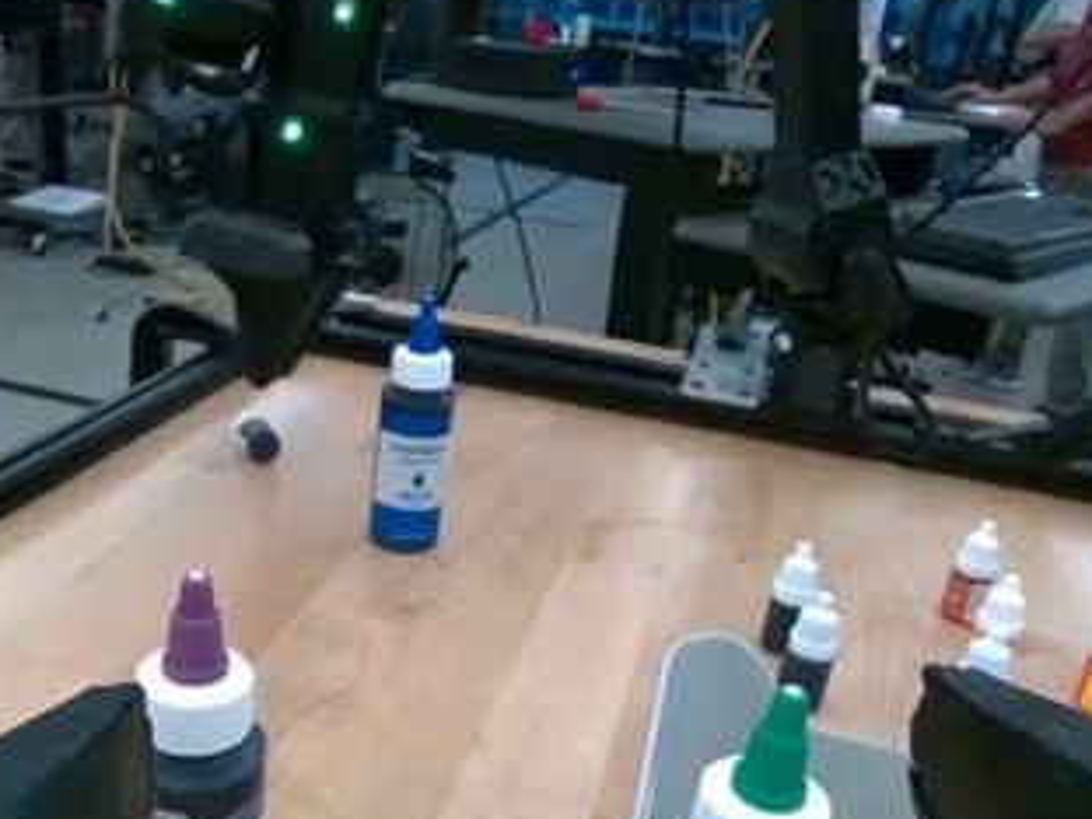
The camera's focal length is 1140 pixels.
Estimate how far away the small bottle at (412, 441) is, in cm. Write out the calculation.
Physical size ≈ 11.6 cm
Endpoints: (400, 552), (429, 295)
Size in pixels = √((429 - 400)² + (552 - 295)²) = 259 px
Depth = focal length · physical size / size in pixels = 1140 · 11.6 / 259 = 51.1 cm
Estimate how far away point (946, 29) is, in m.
3.200
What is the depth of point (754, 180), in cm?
100.5
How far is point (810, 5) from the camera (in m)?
0.634
